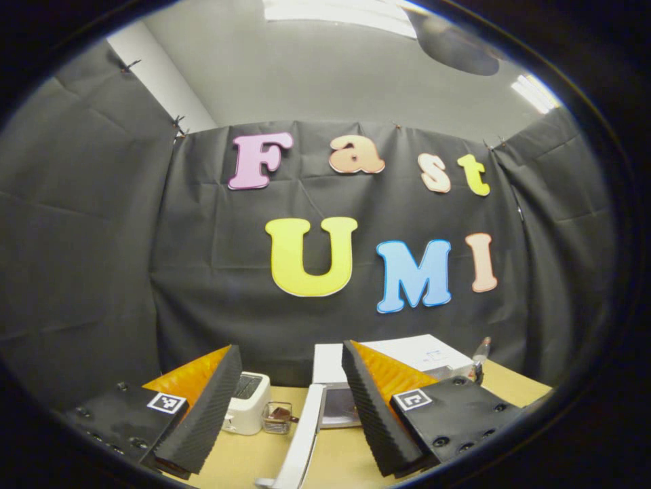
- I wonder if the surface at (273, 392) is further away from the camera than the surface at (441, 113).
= No
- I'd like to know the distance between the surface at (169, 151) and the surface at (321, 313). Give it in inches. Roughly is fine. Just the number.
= 44
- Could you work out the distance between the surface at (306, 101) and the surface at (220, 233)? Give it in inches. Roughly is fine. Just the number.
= 79
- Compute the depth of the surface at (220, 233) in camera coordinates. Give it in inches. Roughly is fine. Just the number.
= 31
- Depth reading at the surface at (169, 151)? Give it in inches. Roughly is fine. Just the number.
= 31
